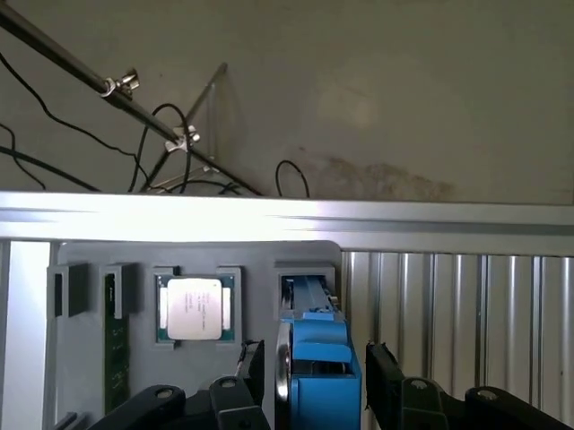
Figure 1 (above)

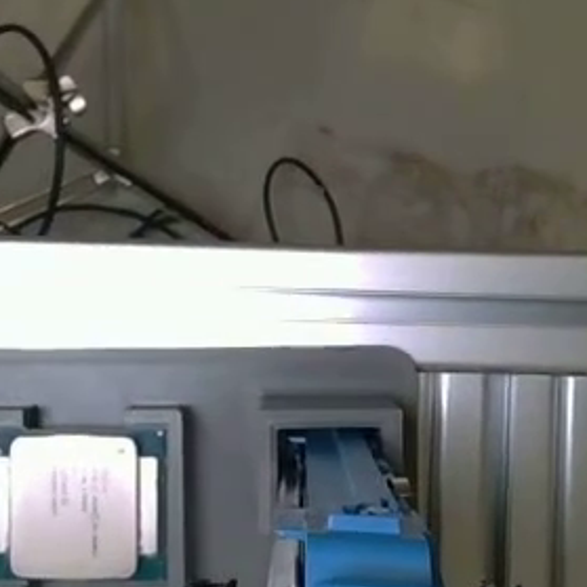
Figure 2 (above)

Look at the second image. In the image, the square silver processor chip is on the left.
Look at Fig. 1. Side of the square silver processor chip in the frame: left.
